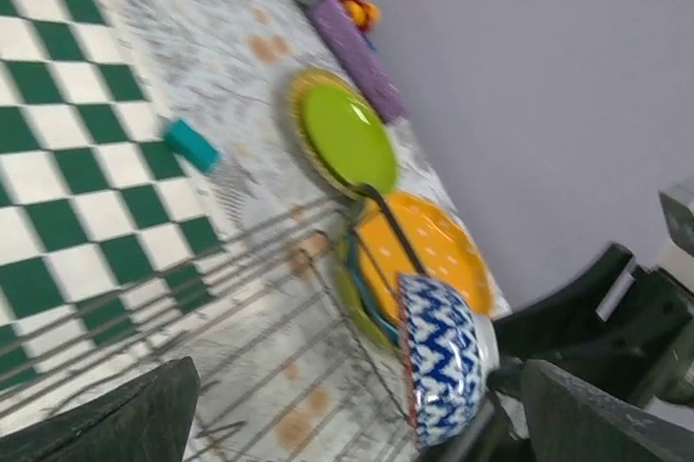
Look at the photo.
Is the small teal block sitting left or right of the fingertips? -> Left.
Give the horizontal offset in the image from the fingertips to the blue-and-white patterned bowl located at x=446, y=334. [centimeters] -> Right 4.9 cm.
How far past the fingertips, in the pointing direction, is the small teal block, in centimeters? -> 33.3 cm.
